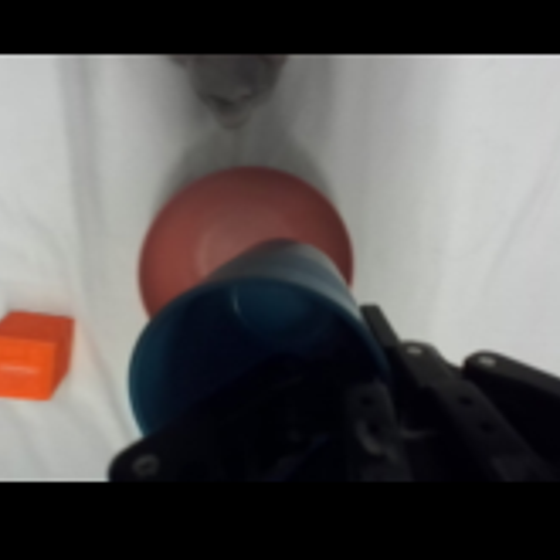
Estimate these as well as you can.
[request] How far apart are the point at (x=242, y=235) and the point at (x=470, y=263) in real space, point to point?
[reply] 23.6 cm
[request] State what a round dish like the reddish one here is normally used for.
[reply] Holding or serving food.
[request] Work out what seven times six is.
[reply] Seven times six is forty-two.
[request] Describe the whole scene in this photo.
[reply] A black gripper holds a blue cup-like container over a round reddish dish on a white, cloth-like surface. A bright orange block sits at the left edge, and a blurry dark grey object is at the top.
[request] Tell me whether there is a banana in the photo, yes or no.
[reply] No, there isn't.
